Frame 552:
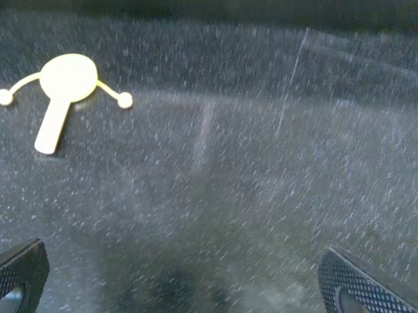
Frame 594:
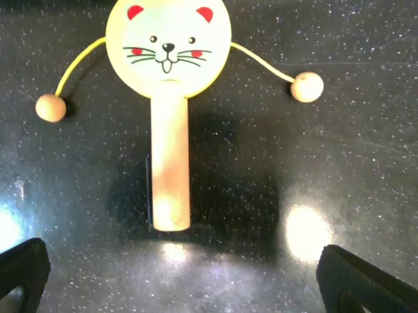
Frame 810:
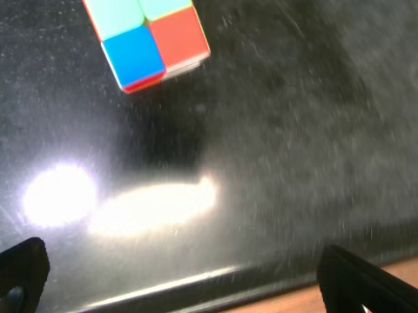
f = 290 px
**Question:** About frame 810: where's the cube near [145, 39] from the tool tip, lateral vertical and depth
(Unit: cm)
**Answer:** Left: 2.0 centimeters; up: 5.9 centimeters; forward: 7.9 centimeters.

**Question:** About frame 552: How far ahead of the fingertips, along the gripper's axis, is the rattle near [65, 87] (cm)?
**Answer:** Approx. 16.0 centimeters.

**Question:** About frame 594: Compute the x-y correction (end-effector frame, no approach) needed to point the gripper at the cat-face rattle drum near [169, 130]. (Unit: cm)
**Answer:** Left: 0.5 centimeters; up: 3.4 centimeters.

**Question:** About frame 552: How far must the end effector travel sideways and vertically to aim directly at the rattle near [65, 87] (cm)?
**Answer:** Left: 10.1 centimeters; up: 1.5 centimeters.

